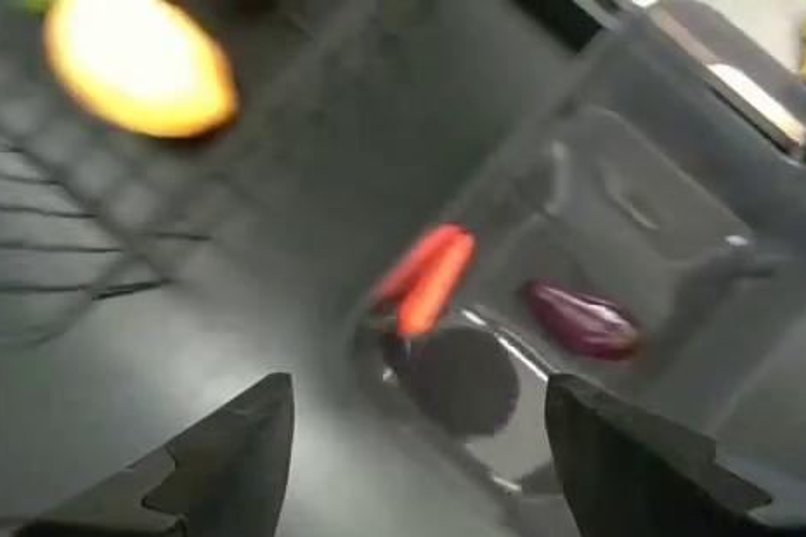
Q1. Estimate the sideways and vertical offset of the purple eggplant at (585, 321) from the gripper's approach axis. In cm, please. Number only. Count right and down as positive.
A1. [8.5, 4.3]

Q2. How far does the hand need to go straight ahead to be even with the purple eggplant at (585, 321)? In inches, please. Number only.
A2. 6.0

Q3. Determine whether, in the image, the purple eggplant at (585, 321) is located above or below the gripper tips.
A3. above

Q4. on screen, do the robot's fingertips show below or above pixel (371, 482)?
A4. above

